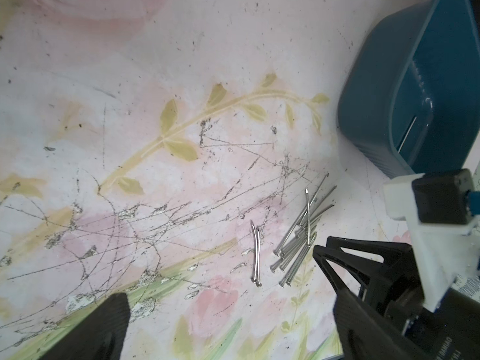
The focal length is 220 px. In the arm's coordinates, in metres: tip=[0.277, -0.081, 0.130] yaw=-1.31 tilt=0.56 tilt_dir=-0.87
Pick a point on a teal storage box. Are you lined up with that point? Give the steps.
Teal storage box: pixel (412, 103)
Going straight down, the gripper lands at: (167, 213)
Error right in the picture ~ 0.381 m
Error up in the picture ~ 0.098 m
Picture right, in the arm's axes = (cos(yaw), sin(yaw)) = (cos(-1.31), sin(-1.31)) = (0.258, -0.966)
Picture up, in the arm's axes = (-sin(yaw), cos(yaw)) = (0.966, 0.258)
Move = error right * picture right + error up * picture up = 0.381 * (0.258, -0.966) + 0.098 * (0.966, 0.258) = (0.193, -0.343) m
Target = tip + move = (0.277, -0.081) + (0.193, -0.343) = (0.470, -0.424) m
Distance to move = sqrt(0.193**2 + (-0.343)**2) = 0.394 m
Lined up (within 0.02 m)? 0.394 >= 0.02, so no
